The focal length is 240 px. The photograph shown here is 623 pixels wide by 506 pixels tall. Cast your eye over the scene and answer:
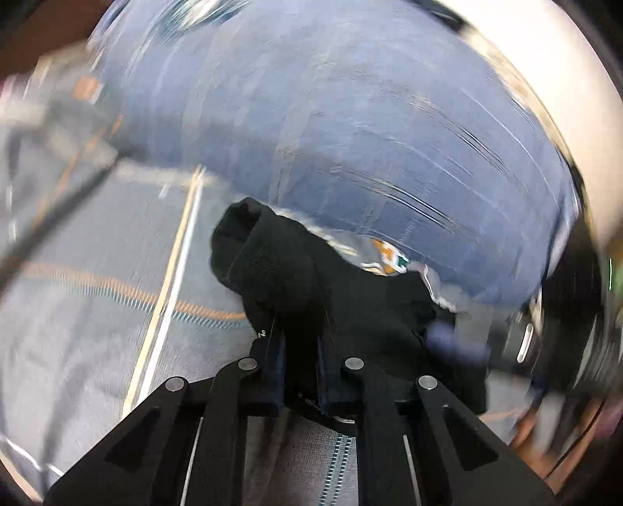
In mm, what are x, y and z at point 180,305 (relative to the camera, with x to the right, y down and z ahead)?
(-116, 48, 206)

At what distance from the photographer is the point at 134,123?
0.30 meters

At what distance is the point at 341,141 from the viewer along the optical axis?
338mm

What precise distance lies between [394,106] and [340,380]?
39.0 centimetres

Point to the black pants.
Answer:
(312, 280)

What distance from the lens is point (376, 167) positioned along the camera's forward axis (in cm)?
35.7

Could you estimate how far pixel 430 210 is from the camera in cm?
38.9

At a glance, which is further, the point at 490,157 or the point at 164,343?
the point at 490,157

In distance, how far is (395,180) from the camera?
36.6 cm

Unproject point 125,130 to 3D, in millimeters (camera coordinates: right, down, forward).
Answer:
(-310, -221, 298)

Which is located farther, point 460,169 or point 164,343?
point 460,169

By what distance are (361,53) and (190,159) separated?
1.098 feet

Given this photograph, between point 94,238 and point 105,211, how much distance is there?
0.05 metres

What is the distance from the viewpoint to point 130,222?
0.808ft

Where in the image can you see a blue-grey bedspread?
(351, 117)

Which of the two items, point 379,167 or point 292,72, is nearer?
point 292,72

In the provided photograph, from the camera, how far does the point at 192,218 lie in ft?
0.93

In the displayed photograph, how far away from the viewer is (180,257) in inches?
9.49

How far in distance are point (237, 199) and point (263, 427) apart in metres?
0.31
